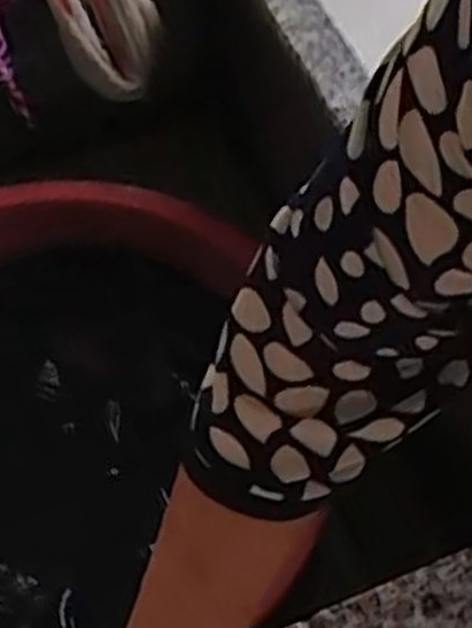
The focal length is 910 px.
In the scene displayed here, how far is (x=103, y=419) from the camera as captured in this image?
1.969 ft

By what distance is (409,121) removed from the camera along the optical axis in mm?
282

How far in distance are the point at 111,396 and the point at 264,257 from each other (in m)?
0.292

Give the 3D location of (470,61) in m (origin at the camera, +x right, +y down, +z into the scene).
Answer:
(0.062, -0.066, 0.256)

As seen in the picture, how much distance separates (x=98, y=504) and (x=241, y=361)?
263 mm

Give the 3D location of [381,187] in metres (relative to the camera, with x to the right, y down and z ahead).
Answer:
(0.046, -0.039, 0.298)

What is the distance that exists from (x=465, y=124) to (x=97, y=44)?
0.488 meters

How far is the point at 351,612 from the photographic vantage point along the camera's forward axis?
444 mm

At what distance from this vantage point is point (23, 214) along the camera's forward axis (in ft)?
2.148

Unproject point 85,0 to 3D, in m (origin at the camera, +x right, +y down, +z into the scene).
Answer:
(-0.107, -0.218, 0.679)

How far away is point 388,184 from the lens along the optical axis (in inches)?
11.63

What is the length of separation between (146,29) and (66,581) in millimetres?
415

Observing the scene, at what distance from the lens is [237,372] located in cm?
34.6

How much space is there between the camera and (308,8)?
25.27 inches

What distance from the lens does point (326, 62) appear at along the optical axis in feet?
1.986

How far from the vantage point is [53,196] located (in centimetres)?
66.3

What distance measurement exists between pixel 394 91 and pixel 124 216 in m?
0.398
